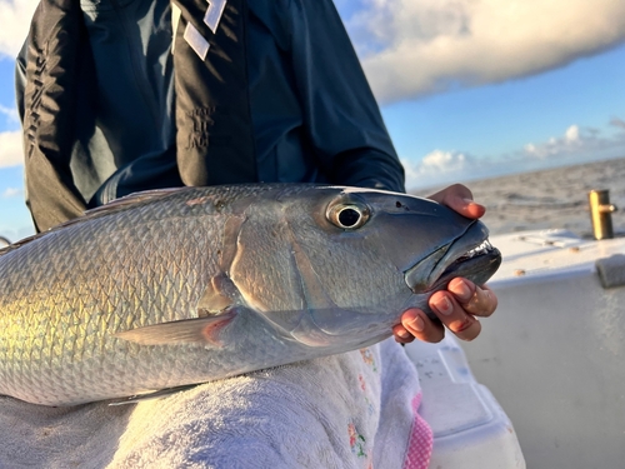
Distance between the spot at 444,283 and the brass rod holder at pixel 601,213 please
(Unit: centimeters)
103.5
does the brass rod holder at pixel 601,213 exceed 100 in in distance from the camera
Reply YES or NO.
NO.
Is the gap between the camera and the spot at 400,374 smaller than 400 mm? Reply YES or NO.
NO.
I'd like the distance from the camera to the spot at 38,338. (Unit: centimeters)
70.7
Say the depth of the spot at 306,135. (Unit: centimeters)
102.4
